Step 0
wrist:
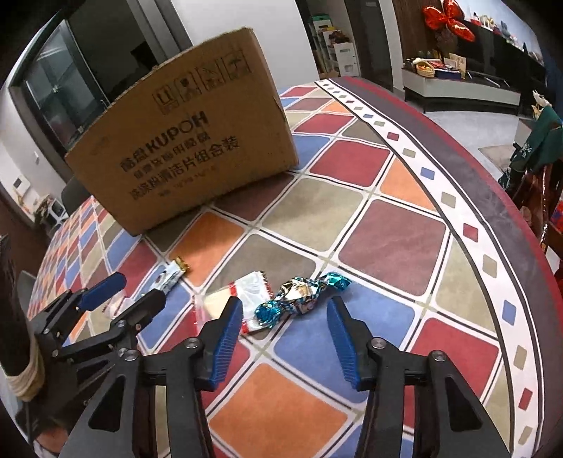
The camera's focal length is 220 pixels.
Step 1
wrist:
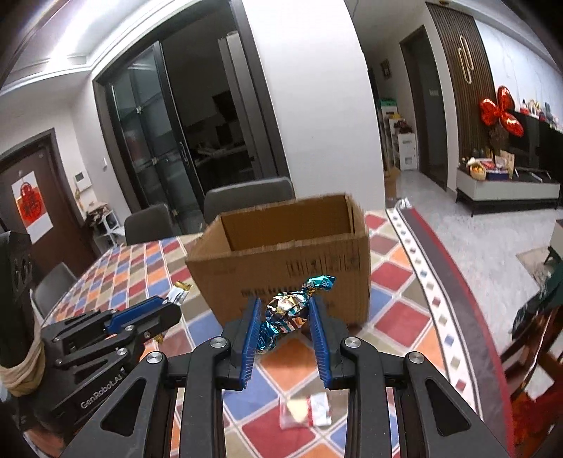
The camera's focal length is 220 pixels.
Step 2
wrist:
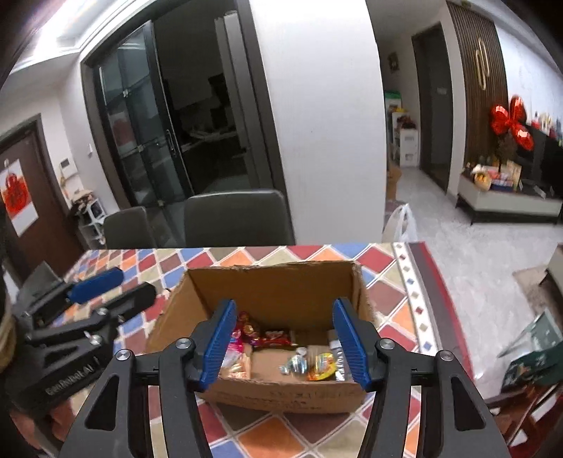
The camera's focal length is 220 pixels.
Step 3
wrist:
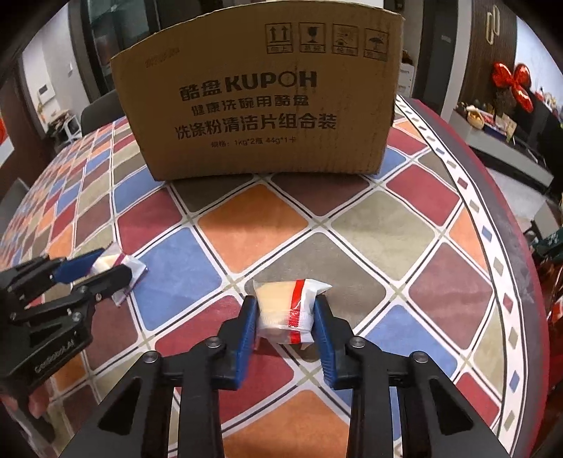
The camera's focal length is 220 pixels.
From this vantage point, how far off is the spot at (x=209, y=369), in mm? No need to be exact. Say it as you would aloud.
sixty-three millimetres
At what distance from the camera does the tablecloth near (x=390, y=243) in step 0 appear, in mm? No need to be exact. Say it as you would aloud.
one hundred forty-two millimetres
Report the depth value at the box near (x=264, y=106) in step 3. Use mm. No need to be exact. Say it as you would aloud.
one hundred thirty-four millimetres
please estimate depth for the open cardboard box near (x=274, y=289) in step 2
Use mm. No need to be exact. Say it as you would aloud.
two hundred eighty-two millimetres
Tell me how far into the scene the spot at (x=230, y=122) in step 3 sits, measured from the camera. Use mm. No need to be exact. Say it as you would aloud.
one hundred forty-five millimetres
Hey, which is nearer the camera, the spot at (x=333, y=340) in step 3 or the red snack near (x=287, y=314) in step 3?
the spot at (x=333, y=340) in step 3
